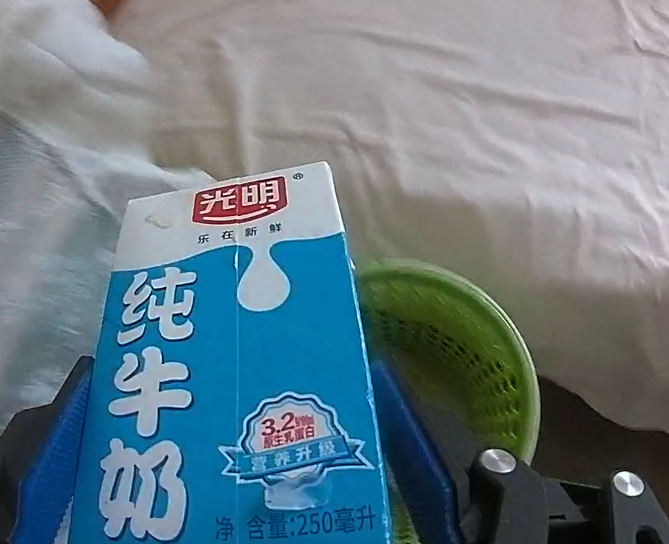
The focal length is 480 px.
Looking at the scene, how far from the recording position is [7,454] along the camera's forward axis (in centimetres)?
6.8

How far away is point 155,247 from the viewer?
118mm

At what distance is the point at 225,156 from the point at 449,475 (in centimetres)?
50.9

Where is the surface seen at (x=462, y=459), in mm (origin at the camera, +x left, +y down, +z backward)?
(-25, 34, -83)

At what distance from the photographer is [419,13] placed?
1.860 ft

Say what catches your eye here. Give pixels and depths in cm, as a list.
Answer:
- bed (511, 41): 53.4 cm
- green basket (472, 347): 48.3 cm
- blue milk carton (237, 378): 9.4 cm

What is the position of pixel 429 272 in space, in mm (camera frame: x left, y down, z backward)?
(-84, 1, -418)

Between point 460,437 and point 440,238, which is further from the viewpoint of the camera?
point 440,238

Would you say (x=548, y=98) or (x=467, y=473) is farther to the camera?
(x=548, y=98)

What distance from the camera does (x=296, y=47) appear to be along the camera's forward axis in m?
0.57

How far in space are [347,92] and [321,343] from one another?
0.49 metres

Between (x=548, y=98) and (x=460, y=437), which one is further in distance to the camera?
(x=548, y=98)

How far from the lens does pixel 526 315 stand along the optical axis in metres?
0.46

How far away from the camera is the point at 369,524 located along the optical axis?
75 mm

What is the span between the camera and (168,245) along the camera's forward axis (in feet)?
0.39

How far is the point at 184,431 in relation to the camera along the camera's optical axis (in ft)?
0.29

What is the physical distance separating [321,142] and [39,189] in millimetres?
347

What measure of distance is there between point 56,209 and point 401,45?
470 millimetres
